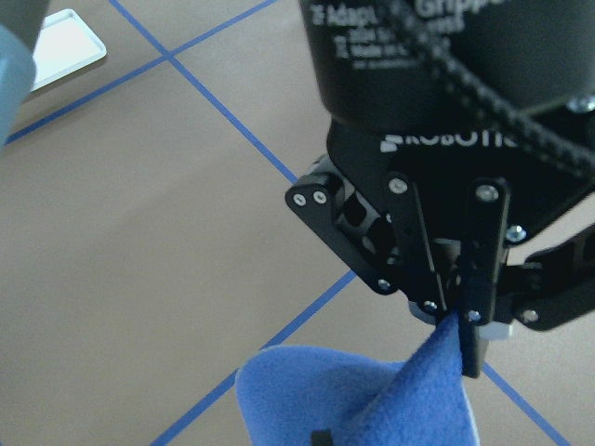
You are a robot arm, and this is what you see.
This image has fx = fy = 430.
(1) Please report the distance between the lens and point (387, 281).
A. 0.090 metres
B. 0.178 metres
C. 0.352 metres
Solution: B
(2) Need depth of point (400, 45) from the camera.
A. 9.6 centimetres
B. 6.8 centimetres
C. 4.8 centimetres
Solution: A
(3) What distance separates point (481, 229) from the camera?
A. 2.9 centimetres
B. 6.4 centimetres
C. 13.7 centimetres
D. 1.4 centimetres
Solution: C
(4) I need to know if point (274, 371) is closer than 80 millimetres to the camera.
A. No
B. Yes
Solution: A
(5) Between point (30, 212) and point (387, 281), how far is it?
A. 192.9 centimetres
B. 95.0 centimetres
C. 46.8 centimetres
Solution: C
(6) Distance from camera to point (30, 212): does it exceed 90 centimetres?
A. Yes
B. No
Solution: B
